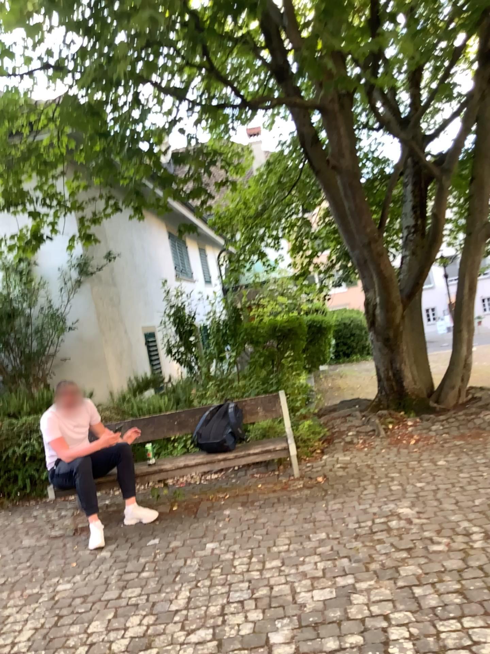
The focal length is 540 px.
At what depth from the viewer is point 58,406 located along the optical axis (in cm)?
415

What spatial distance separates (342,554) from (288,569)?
0.33 meters

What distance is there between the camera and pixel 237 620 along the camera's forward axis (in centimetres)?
256

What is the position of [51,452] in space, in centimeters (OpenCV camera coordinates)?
(-146, 100, 412)

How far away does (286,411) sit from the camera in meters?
4.69

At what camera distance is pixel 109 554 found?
12.2ft

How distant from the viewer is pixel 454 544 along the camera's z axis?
3029 millimetres

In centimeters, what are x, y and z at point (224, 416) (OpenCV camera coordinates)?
(-17, 83, 468)

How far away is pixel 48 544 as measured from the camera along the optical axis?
165 inches

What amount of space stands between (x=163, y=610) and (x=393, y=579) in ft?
3.86

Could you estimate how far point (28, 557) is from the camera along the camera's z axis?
3.97 m

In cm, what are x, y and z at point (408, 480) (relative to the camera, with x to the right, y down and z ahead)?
(129, 126, 426)

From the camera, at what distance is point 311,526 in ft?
12.0

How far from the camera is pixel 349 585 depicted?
108 inches

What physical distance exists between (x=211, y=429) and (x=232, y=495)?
622 millimetres
